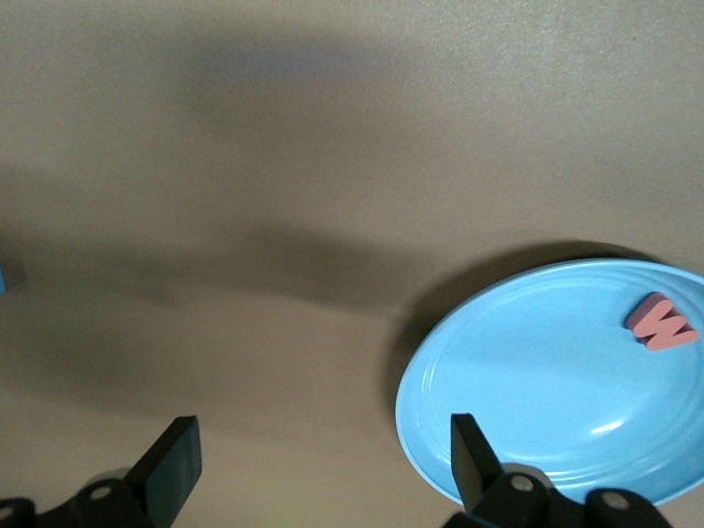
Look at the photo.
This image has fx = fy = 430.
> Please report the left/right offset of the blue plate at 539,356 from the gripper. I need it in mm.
119 mm right
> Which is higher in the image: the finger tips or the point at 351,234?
The point at 351,234
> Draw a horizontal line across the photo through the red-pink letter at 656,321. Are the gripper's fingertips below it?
Yes
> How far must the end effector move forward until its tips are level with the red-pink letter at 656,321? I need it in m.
0.057 m
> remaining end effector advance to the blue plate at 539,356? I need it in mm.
81 mm
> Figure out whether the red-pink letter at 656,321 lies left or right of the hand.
Right
